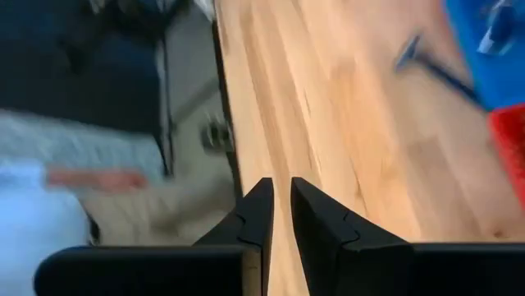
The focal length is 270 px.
How far away along the pointing direction is the blue tray at column 498, row 70 from the gripper fingertips in inches? -> 5.5 inches.
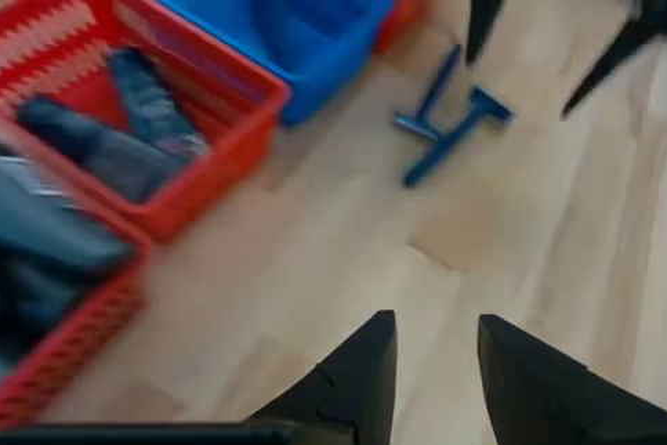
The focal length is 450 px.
How far away along the pointing direction is the red tray at column 29, row 50 from the gripper fingertips in inches? -> 7.2 inches.
